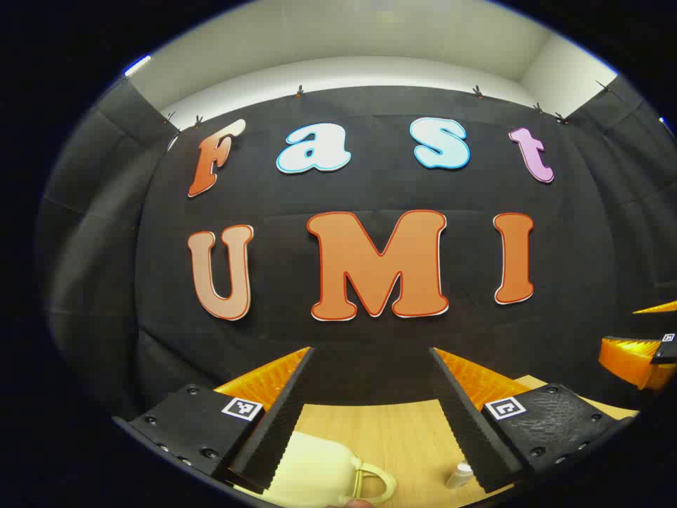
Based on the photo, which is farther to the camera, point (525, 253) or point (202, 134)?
point (202, 134)

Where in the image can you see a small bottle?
(459, 474)

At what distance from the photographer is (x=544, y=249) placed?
0.361 meters

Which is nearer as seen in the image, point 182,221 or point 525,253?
point 525,253

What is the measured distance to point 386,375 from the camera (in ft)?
1.342

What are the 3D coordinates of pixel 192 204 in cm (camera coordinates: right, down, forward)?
(-40.7, -15.3, 50.9)

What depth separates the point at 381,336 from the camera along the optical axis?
41.6cm

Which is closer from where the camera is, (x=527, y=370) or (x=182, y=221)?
(x=527, y=370)

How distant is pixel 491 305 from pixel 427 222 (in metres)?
0.246

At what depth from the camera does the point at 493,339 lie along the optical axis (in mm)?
372

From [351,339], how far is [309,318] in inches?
3.88

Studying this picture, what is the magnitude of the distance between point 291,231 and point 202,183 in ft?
1.072

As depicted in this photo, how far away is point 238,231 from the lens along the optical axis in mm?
477

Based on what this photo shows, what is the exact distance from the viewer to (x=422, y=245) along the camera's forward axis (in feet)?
1.367

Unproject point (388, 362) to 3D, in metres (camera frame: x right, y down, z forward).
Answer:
(0.097, 0.259, 0.410)

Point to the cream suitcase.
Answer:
(311, 469)

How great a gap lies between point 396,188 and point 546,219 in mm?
393

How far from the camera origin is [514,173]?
384 mm

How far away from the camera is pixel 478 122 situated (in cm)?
40.1
